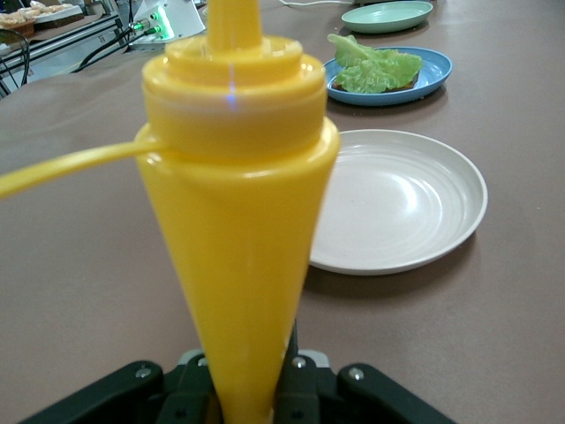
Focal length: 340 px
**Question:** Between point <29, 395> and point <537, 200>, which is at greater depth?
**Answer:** point <537, 200>

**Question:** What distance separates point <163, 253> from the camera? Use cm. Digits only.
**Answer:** 31.5

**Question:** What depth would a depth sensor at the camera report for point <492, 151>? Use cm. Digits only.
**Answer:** 35.8

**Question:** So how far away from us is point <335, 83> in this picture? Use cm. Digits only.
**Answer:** 50.2

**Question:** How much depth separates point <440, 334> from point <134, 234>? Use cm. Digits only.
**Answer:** 12.3

